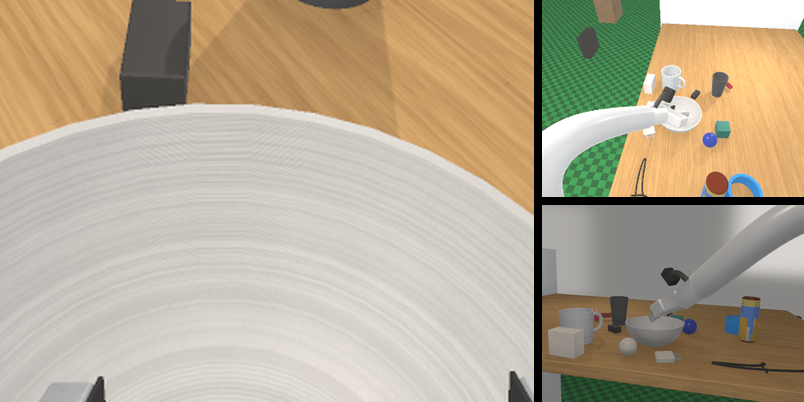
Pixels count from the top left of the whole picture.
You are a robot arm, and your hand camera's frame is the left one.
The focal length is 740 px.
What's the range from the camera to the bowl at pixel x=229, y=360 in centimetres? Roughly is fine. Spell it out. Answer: nineteen centimetres
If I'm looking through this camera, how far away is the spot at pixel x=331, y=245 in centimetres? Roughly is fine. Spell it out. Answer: nineteen centimetres
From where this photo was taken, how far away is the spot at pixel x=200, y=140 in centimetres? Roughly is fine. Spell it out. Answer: eighteen centimetres
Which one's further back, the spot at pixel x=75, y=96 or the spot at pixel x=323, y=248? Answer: the spot at pixel x=75, y=96
